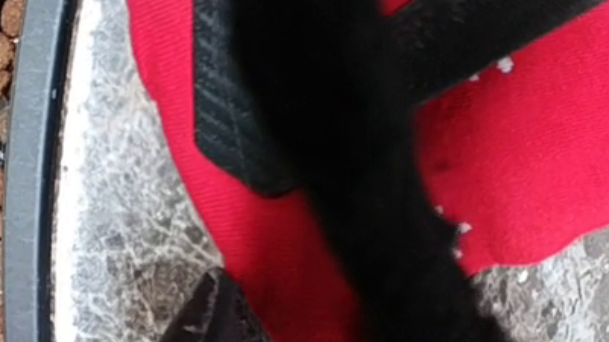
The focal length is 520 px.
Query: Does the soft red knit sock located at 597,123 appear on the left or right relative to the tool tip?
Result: Easy: right.
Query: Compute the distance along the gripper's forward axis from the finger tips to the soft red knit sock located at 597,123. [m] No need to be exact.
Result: 0.04 metres along the approach axis.
